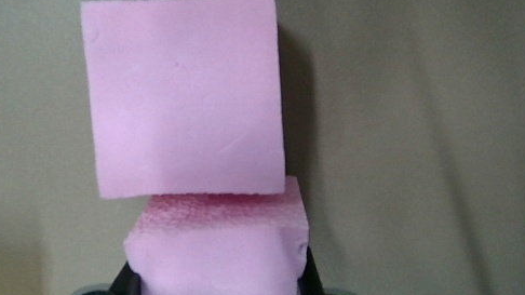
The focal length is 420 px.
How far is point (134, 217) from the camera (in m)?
0.19
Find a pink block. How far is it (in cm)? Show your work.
Location: (218, 259)
Opposite edges: (143, 288), (299, 274)
Size in the image = sqrt((299 - 143)^2 + (288 - 274)^2) = 157 px
Real size ≈ 4.9 cm
Depth = focal length * real size / size in the image = 420 * 4.9 / 157 = 13.1 cm
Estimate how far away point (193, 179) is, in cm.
13.2
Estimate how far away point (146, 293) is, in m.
0.13
